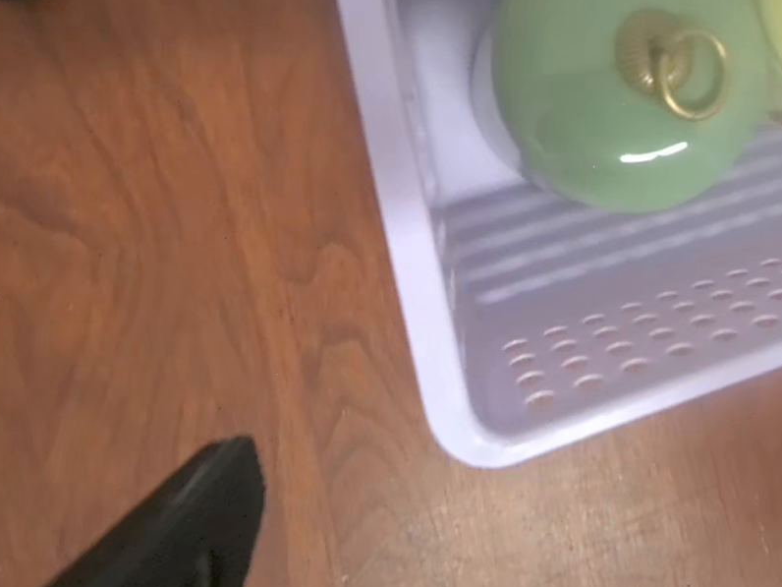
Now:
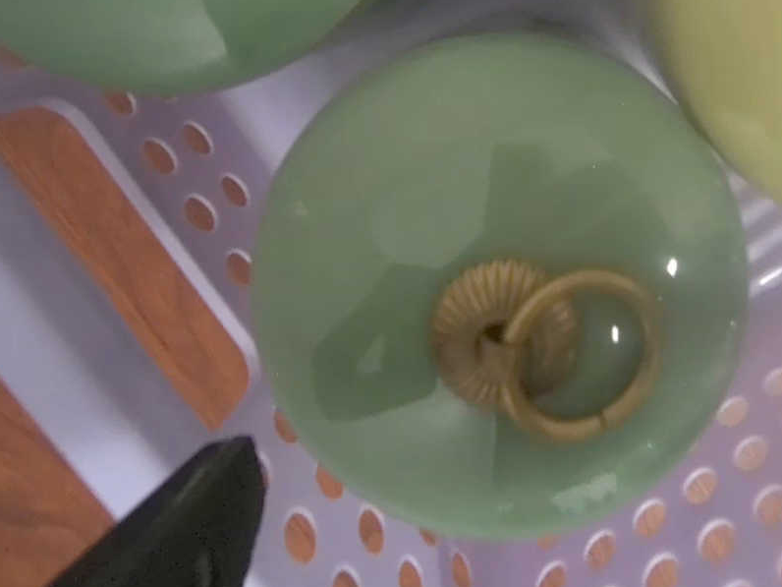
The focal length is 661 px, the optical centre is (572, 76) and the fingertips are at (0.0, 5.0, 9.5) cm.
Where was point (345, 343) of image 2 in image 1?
[569, 31]
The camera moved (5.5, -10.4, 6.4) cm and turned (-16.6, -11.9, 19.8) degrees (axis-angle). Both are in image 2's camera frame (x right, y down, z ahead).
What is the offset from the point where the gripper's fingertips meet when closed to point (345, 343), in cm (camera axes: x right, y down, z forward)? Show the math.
Match in image 1: (569, 31)
Lens distortion: small
Without the rotation = (569, 31) rotated by (16.6, 11.9, -19.8) degrees = (659, -191)
Shift in y = -191 − 343 = -534 px
Pixels from centre = -191 − 76 = -267 px
Depth = (focal length × move down − pixels from centre × move ahead) / shift = (661 × (-10.4) − (-267) × 6.4) / (-534) = (-6874.4 − (-1708.8)) / (-534) = -5165.6 / (-534) = 9.7 cm
Right of the camera ≈ -3.3 cm
Down from the camera ≈ 3.6 cm
From the fingertips = (right, down, depth) − fingertips = (-3.3, 3.6, 9.7) − (0.0, 5.0, 9.5) = (-3.3, -1.4, 0.2) cm
Is that point where the fingertips would close? maybe
